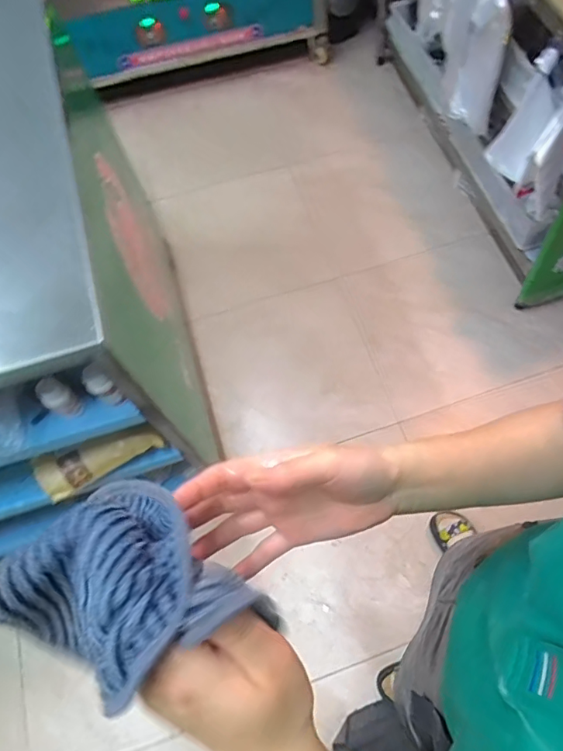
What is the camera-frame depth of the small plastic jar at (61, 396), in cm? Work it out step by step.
Opposite edges: (36, 383), (79, 412)
Actual span across the line of sight ~ 9.0 cm
Apparent span = sqrt((79 - 36)**2 + (412 - 383)**2) = 52 px
Focal length ~ 500 px
Depth = focal length * actual span / apparent span = 500 * 9.0 / 52 = 86.5 cm
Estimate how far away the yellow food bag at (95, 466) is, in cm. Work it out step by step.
Opposite edges: (38, 483), (165, 441)
Actual span across the line of sight ~ 28.6 cm
Apparent span = sqrt((165 - 38)**2 + (483 - 441)**2) = 134 px
Depth = focal length * actual span / apparent span = 500 * 28.6 / 134 = 106.7 cm
